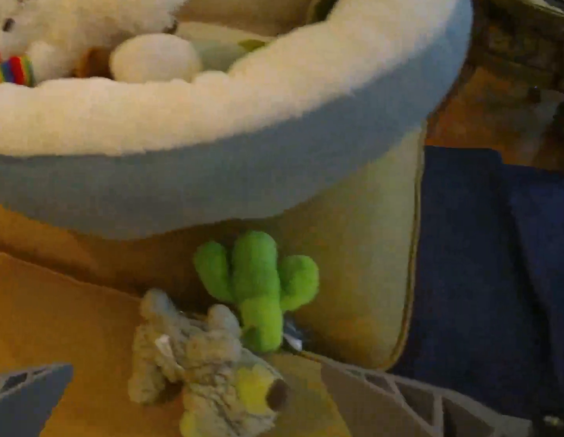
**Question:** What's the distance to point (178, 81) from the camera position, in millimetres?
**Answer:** 203 mm

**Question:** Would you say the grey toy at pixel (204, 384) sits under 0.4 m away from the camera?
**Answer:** yes

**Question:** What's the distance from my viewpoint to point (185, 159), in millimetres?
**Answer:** 191 mm

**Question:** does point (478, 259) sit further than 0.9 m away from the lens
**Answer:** yes

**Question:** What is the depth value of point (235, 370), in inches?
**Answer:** 8.5 in

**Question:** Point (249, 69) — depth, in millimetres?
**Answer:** 208 mm

